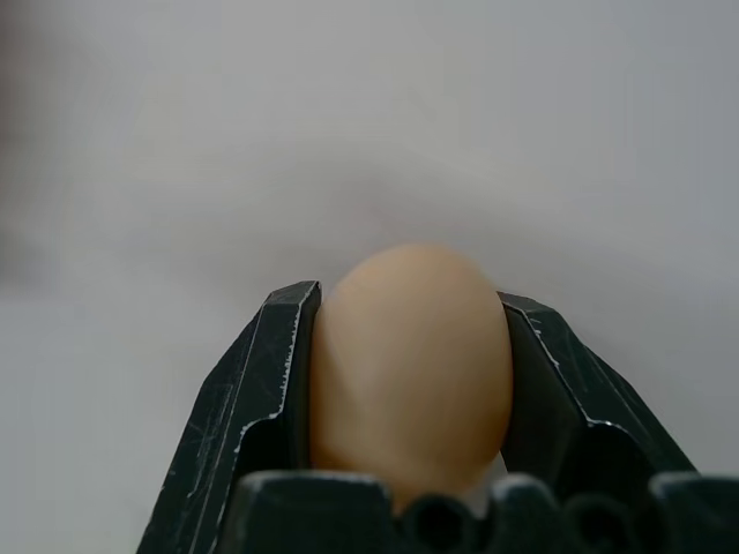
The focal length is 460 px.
Question: how far is it the spot at pixel [275, 373] to the spot at pixel [487, 398]
Answer in cm. A rough figure will do. Answer in a sentence.
Answer: I'd say 3 centimeters.

Question: what is distance of the spot at pixel [377, 470] to the camera
Answer in cm. A rough figure will do. Tell me briefly.
Answer: Maybe 7 centimeters.

Question: Report the depth value at the spot at pixel [424, 409]. Answer in cm. A rough figure will do. Tell me briefly.
Answer: Somewhere near 7 centimeters.

Question: Give the depth of the spot at pixel [226, 411] relative to the camera. Answer in cm. A rough figure will do. Answer in a sentence.
Answer: The camera is 6 centimeters from the spot at pixel [226, 411].

Question: Give me the range from the camera to the spot at pixel [501, 466]. Answer in cm. A rough figure will do. Tell me briefly.
Answer: Around 8 centimeters.

